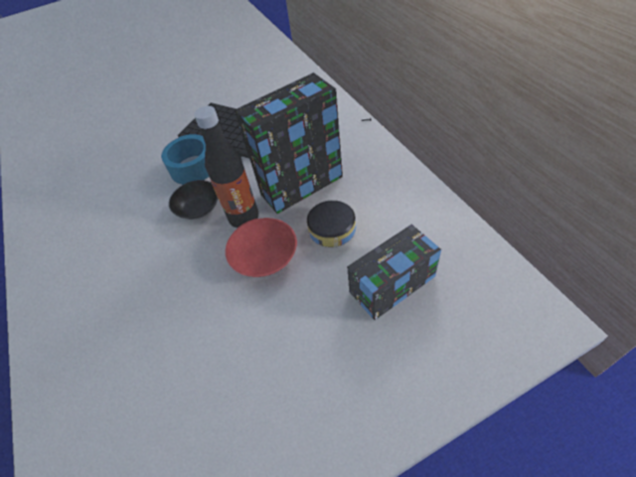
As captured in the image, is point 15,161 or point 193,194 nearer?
point 193,194

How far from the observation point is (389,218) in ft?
2.433

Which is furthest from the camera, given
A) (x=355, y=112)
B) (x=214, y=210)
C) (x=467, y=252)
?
(x=355, y=112)

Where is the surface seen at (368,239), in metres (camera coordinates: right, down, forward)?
(0.087, 0.003, 0.717)

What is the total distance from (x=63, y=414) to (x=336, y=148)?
23.37 inches

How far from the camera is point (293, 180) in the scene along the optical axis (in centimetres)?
73.9

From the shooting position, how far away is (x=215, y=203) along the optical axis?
768mm

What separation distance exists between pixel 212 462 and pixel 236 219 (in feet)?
1.264

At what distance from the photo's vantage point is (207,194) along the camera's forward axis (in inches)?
32.03

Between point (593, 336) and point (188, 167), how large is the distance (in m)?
0.734

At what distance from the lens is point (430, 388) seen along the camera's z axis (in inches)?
21.92

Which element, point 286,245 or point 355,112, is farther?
point 355,112

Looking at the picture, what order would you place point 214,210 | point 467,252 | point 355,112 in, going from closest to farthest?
point 467,252 → point 214,210 → point 355,112

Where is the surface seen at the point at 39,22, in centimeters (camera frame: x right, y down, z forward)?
(-95.5, -74.0, 141.9)

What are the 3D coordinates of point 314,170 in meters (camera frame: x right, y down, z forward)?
(-0.006, -0.124, 0.755)

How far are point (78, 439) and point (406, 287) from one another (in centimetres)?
50.2

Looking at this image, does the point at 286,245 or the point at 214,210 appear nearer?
the point at 286,245

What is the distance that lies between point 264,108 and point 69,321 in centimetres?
47.0

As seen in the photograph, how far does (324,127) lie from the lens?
0.700 metres

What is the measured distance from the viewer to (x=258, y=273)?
0.685m

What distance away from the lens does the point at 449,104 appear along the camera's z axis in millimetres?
1186

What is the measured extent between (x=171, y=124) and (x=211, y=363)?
61.5 centimetres

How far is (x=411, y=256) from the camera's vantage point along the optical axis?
0.596 meters
